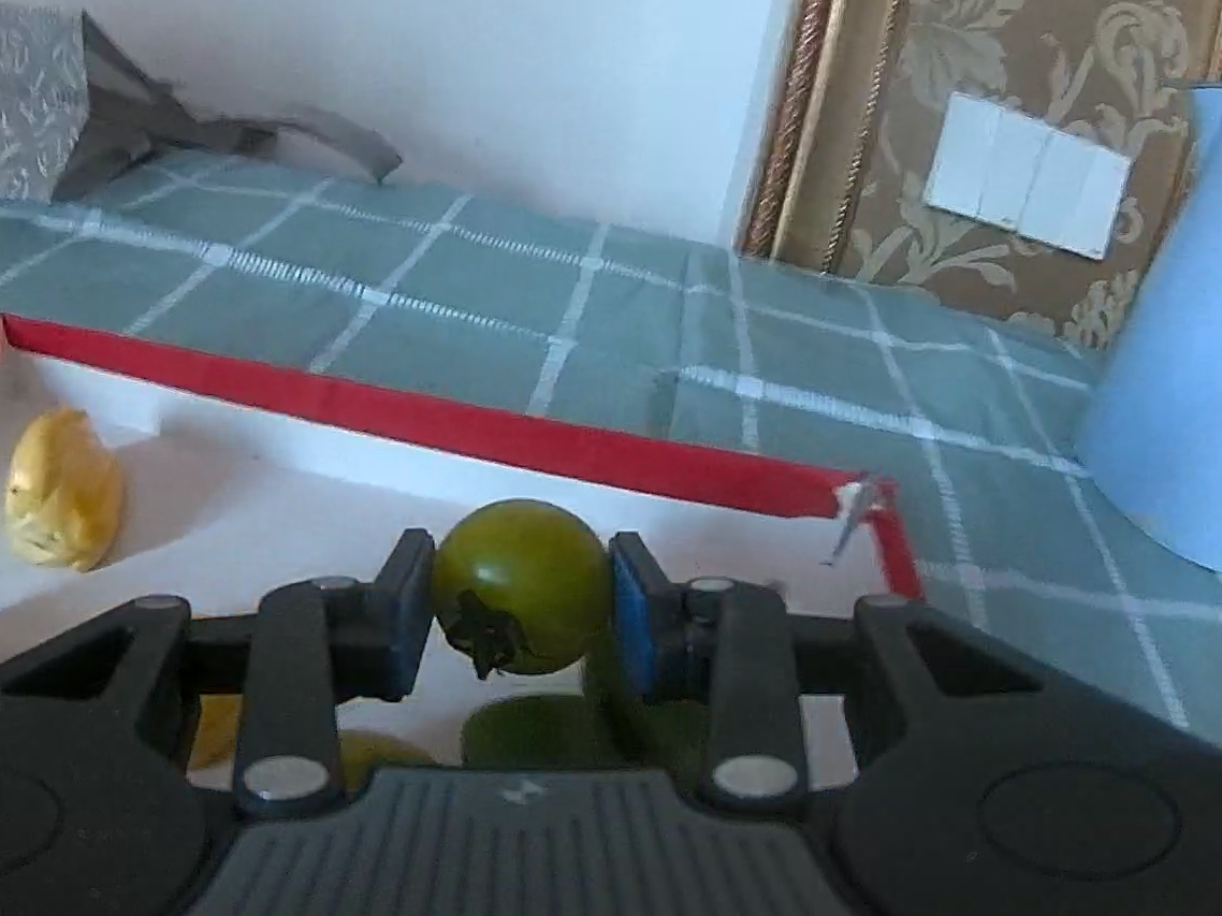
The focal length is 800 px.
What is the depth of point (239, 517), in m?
0.23
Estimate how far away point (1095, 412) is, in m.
0.35
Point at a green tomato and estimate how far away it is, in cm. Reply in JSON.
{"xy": [523, 571], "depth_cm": 12.4}
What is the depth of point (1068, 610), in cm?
24.9
